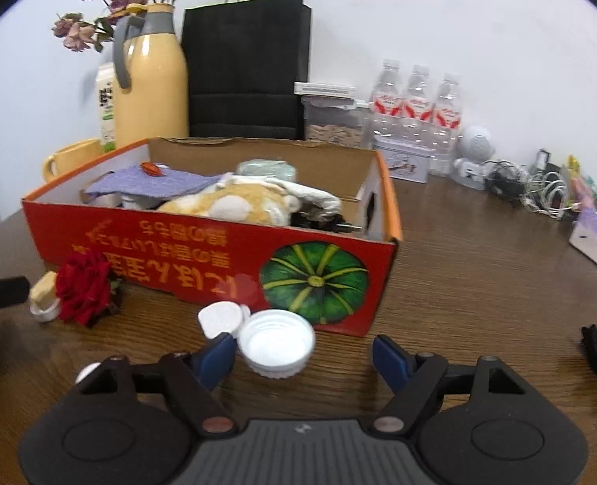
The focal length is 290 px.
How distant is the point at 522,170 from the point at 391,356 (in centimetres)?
60.6

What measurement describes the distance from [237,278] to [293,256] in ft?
0.129

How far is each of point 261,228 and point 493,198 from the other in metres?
0.541

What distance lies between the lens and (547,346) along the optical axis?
0.527ft

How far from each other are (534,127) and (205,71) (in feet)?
2.400

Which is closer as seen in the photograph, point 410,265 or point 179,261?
point 179,261

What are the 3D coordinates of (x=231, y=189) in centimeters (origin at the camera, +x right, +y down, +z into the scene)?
(-4.2, -3.4, 17.7)

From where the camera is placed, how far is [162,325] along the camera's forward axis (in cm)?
17.0

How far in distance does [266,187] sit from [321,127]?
343 millimetres

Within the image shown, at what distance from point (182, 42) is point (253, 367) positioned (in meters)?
0.605

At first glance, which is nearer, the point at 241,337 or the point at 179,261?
the point at 241,337

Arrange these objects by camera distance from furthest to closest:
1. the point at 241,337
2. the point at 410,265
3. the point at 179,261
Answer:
the point at 410,265, the point at 179,261, the point at 241,337

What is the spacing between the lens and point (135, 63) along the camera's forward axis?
342 mm

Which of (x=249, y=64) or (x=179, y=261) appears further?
(x=249, y=64)

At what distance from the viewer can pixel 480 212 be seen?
40.0 centimetres

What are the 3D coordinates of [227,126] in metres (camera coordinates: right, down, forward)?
(-0.135, -0.225, 0.519)

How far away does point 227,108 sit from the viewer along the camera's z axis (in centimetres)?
50.2

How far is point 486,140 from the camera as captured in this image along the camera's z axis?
473 mm

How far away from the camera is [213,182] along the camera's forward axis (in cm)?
25.3

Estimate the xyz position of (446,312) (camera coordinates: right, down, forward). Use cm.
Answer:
(11.2, 5.1, 19.6)

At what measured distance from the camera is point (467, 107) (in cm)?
50.7

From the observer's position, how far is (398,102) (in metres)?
0.496

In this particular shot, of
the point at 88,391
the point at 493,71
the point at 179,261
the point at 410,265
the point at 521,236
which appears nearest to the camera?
the point at 88,391
